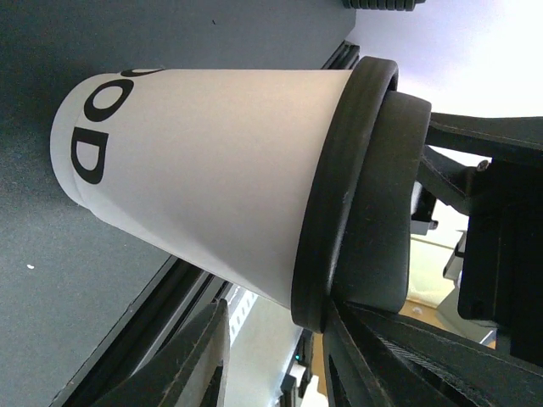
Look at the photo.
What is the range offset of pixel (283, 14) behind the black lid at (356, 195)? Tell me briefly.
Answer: by 19.6 cm
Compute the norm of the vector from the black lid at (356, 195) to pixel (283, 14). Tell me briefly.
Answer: Close to 25.1 cm.
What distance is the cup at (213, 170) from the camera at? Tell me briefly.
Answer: Roughly 8.7 cm from the viewpoint.
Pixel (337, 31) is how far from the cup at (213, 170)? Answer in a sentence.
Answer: My estimate is 42.1 cm.
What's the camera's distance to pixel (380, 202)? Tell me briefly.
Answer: About 7.7 cm.
